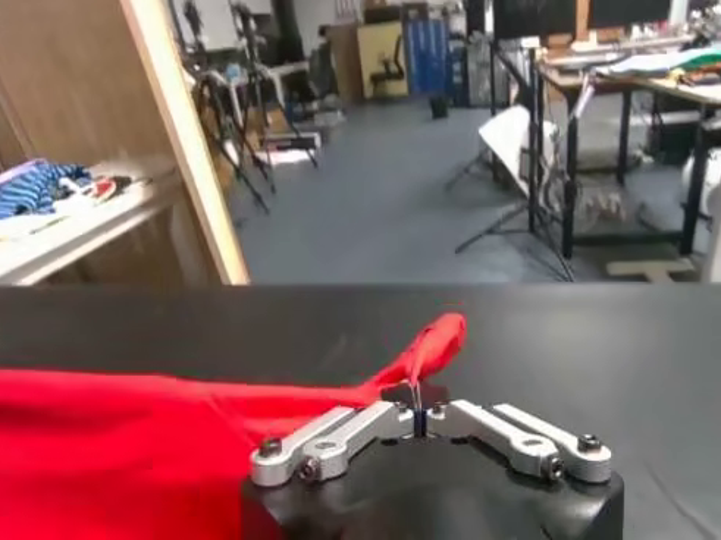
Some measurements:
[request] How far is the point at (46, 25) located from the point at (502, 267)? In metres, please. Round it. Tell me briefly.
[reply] The real-world distance between the point at (46, 25) and the point at (502, 267) is approximately 1.77 metres.
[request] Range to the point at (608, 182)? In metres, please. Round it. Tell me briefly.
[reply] Seen from the camera, the point at (608, 182) lies at a depth of 2.85 metres.
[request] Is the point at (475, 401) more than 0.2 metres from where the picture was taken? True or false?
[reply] true
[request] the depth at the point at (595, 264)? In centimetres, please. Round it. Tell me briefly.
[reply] In this image, the depth of the point at (595, 264) is roughly 197 centimetres.
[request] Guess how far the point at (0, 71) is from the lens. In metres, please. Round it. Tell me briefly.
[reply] From where the picture was taken, the point at (0, 71) is about 1.31 metres away.
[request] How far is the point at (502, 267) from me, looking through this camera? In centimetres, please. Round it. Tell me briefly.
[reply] The estimated depth of the point at (502, 267) from the camera is 213 centimetres.
